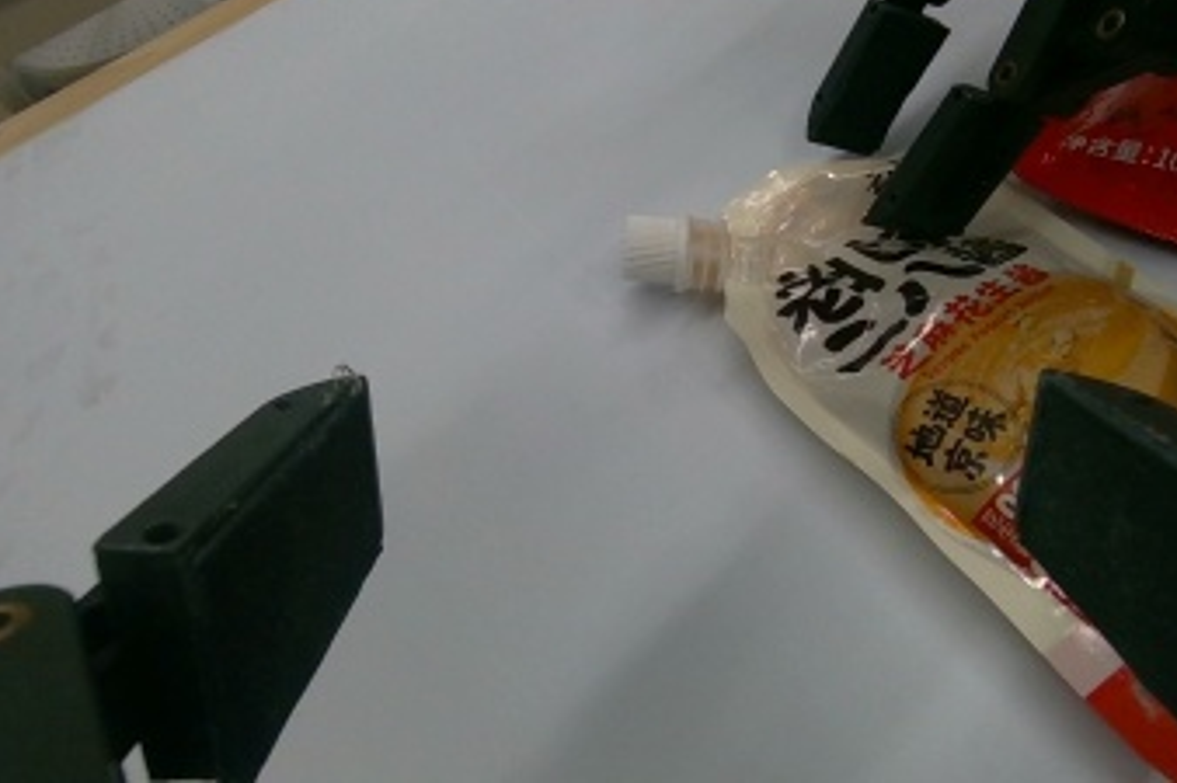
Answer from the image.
1. With an aperture of 5.3 centimeters, is the gripper wide enough for the white cap at pixel 673,245? Yes or no?
Yes.
2. Left or right: which way does the white cap at pixel 673,245 travel to reach the packet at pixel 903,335 in this shot?
Right.
